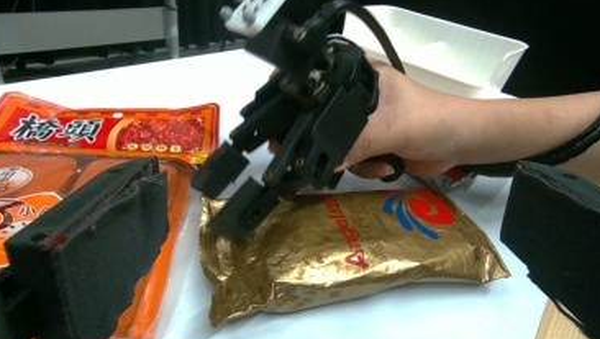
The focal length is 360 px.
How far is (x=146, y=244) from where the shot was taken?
0.262 feet

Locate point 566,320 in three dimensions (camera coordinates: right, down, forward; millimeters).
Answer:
(163, 92, 218)

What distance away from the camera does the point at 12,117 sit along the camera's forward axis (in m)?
0.29

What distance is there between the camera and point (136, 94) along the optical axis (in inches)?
15.40

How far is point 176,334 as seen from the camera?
177mm

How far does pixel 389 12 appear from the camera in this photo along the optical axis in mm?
576

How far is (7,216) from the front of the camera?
0.19m

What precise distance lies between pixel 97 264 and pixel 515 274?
0.27 m

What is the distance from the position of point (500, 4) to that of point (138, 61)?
191.4 centimetres

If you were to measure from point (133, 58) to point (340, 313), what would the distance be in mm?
2267

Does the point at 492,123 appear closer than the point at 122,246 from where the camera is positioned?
No

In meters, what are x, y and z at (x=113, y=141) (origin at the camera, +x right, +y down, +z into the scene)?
(-0.155, -0.023, 0.293)

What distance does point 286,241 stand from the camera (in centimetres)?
20.6

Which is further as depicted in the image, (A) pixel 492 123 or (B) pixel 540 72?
(B) pixel 540 72

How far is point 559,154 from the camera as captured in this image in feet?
0.81

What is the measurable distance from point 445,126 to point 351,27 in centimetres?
35.8

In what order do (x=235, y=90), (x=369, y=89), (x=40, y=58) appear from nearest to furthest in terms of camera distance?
(x=369, y=89)
(x=235, y=90)
(x=40, y=58)

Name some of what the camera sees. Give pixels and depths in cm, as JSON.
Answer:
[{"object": "gold foil packet", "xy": [346, 246], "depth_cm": 20.8}, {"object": "white two-compartment tray", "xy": [445, 46], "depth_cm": 55.0}, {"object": "large orange multi-pack", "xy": [2, 202], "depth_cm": 20.0}, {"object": "red packet", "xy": [100, 131], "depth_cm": 30.0}]
